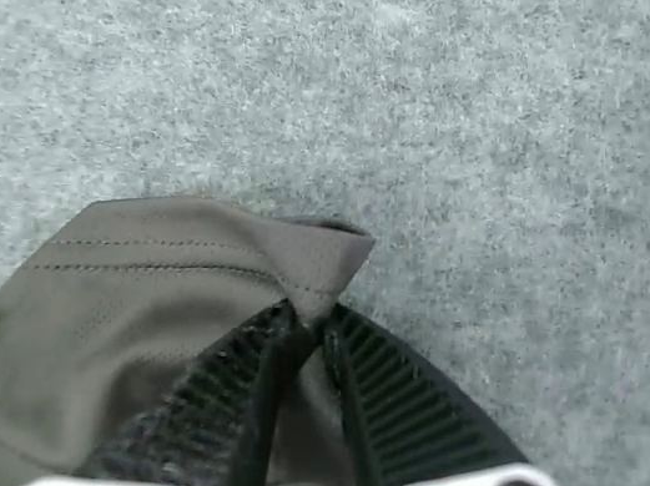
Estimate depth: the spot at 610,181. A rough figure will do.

0.15 meters

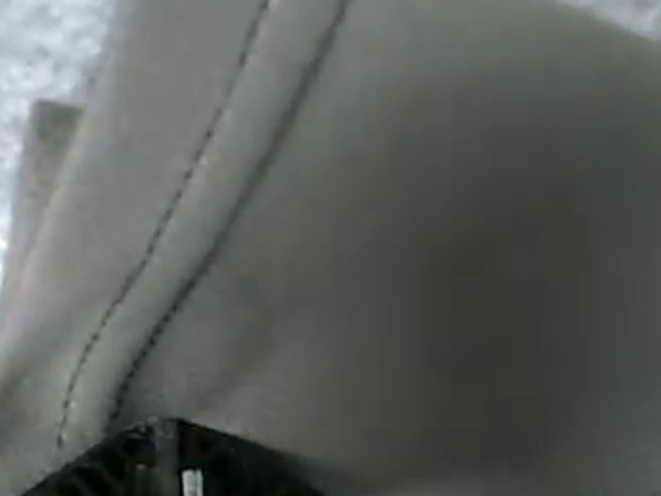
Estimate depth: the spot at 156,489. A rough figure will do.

0.11 meters

